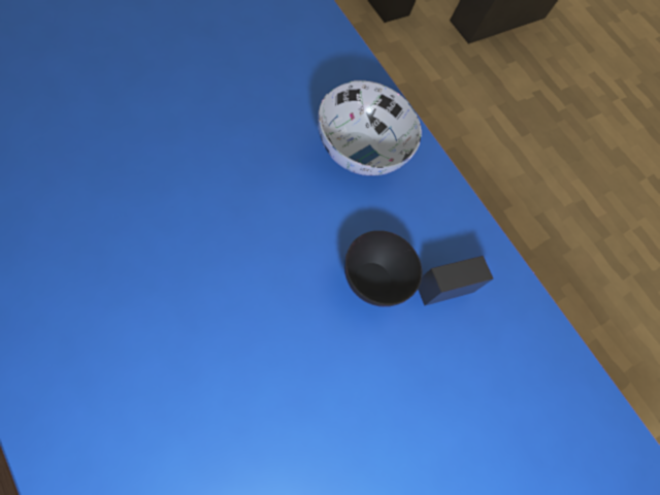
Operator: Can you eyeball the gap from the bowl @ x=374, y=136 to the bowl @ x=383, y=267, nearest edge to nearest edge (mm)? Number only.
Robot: 75
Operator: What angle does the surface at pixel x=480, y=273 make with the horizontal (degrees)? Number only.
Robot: 0
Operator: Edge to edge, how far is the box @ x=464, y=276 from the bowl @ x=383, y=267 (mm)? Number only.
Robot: 9
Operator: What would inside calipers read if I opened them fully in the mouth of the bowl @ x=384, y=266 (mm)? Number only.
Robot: 86
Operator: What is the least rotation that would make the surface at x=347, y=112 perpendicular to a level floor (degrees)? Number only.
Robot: 44
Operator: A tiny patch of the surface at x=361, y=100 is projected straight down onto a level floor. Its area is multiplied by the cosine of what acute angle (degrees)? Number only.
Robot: 61
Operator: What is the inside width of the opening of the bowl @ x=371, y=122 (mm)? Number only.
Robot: 128
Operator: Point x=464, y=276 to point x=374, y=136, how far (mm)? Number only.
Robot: 233
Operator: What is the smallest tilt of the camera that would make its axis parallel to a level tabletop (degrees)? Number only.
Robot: 63
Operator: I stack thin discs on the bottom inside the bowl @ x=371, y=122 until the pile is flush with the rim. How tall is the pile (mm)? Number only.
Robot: 56
